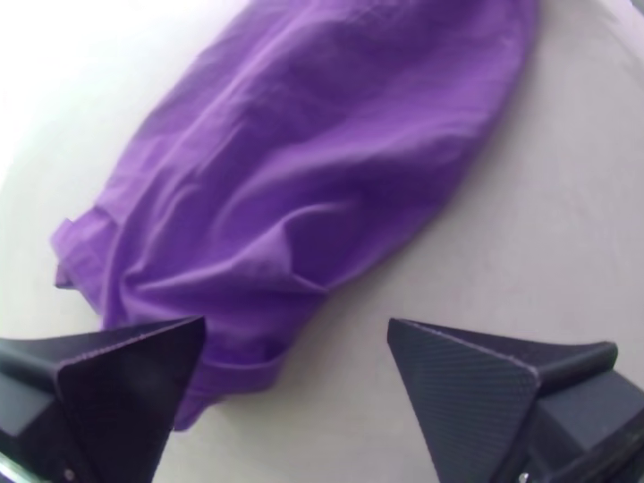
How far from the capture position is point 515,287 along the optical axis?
0.14 metres

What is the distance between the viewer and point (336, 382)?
0.479 ft

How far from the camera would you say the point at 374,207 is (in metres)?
0.14

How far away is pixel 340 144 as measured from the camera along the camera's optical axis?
13.4 centimetres

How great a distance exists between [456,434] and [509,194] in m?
0.14

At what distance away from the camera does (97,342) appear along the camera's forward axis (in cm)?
5.1

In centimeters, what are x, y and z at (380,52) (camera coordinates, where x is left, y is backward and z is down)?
(-3.4, -14.3, -10.3)

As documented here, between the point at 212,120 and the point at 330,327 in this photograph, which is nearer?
the point at 212,120

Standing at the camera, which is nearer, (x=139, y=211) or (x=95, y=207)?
(x=139, y=211)

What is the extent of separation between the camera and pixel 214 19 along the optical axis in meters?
0.20

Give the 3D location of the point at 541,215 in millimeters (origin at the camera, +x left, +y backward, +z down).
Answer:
(-128, -146, -16)

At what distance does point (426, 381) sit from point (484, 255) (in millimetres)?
92

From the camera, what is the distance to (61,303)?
17.4 cm

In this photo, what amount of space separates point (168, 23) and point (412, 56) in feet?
0.72

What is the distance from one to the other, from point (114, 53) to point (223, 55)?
0.15m

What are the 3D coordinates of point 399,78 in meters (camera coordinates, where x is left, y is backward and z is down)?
(-0.044, -0.149, -0.089)

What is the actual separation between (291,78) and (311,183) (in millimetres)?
54

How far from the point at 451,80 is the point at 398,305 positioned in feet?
0.42

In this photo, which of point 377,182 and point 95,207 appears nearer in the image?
point 377,182

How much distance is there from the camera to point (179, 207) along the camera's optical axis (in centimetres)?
12.3

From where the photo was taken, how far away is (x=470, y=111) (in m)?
0.14
